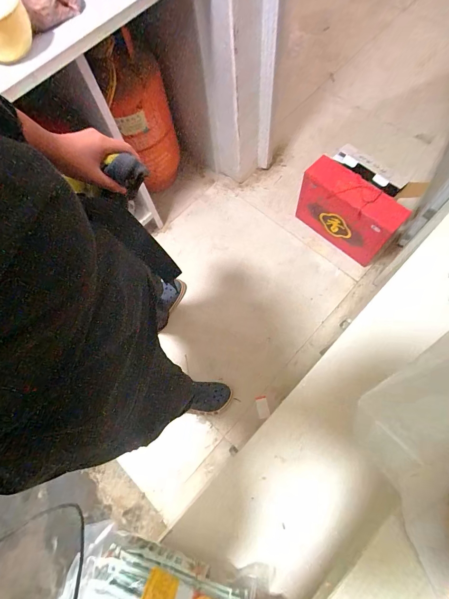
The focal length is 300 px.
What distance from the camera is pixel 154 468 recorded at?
40.46 inches

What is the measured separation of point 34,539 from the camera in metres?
1.021

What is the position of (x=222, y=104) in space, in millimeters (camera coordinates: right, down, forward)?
(-6, -751, 1154)

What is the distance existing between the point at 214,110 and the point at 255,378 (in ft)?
3.461

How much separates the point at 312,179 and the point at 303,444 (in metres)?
0.903

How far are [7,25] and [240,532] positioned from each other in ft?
3.434

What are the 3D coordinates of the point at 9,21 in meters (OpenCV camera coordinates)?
(-0.435, -0.562, 0.607)

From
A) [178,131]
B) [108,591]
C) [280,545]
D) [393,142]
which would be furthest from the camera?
[393,142]

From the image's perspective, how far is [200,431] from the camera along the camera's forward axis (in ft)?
3.492

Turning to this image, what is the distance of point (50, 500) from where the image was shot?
1041 mm

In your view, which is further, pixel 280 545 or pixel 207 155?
pixel 207 155

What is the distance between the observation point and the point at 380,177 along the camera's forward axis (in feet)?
3.374

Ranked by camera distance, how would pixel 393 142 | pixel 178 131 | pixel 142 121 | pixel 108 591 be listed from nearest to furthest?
pixel 108 591, pixel 142 121, pixel 178 131, pixel 393 142

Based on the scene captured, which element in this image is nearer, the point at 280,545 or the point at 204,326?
the point at 280,545

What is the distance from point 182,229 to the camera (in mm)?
1344

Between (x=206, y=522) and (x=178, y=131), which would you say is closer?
(x=206, y=522)

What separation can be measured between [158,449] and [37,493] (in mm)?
449

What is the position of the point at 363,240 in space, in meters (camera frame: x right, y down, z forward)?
(0.520, -0.221, 1.125)

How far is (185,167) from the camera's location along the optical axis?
1414 millimetres

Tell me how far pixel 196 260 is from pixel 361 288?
70.2cm

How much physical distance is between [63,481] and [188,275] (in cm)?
88.8

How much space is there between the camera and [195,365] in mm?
1147

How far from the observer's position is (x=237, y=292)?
128.2cm
